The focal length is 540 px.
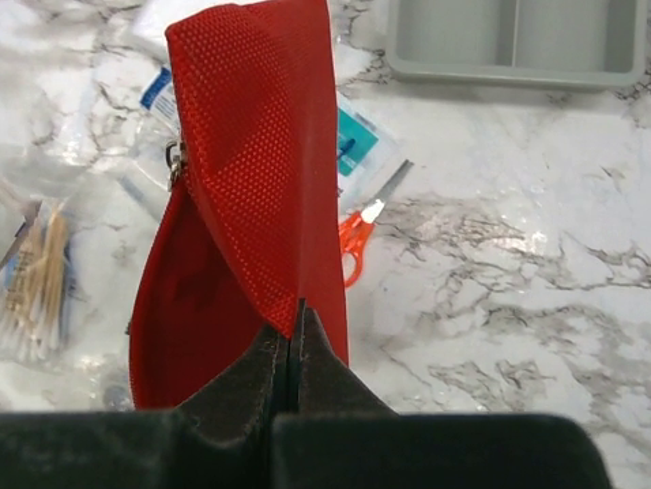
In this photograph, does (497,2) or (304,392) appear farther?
(497,2)

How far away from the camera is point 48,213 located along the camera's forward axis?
347mm

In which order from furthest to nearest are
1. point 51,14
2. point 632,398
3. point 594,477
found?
1. point 51,14
2. point 632,398
3. point 594,477

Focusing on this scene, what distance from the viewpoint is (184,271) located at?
159 mm

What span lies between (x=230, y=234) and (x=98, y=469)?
0.251 ft

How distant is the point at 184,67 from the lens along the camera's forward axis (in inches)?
3.79

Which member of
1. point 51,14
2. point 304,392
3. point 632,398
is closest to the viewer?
point 304,392

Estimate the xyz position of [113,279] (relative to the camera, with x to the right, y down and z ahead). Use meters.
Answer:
(-0.137, 0.023, 0.343)

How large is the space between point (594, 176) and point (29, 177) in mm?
363

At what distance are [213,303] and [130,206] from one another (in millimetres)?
205

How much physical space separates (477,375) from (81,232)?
269 millimetres

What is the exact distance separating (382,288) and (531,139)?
13.1 centimetres

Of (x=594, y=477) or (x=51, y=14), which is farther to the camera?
(x=51, y=14)

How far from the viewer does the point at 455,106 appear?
33.7 cm

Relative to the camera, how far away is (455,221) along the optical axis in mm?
334

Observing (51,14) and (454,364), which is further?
(51,14)

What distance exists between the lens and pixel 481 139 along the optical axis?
33.5 centimetres

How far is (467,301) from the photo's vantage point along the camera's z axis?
0.331m

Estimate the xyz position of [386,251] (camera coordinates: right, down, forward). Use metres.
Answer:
(0.038, 0.004, 0.335)

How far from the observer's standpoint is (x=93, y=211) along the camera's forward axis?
34.6 cm

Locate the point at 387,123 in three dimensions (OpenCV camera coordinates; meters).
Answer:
(0.039, -0.076, 0.339)

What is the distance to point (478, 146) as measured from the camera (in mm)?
335

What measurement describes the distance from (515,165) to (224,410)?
0.296m
